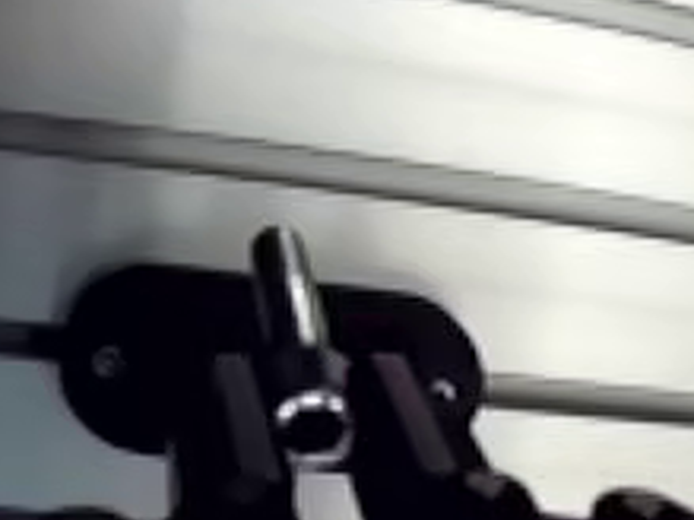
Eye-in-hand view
depth from camera for the point at 137,77
(Unit: mm)

About 258 millimetres.

depth from camera for the point at 52,486
(Unit: mm)

About 256 millimetres.

depth from camera for the point at 423,20
(Unit: mm)

About 269 millimetres.

depth from camera for the point at 568,65
(Unit: mm)

About 271 millimetres.

depth from camera for the point at 36,312
(Unit: mm)

About 255 millimetres.

depth from camera for the point at 657,11
(Unit: mm)

About 267 millimetres.

Compute the depth of the point at 118,350 in camera coordinates. (Unit: mm)

About 241 millimetres.

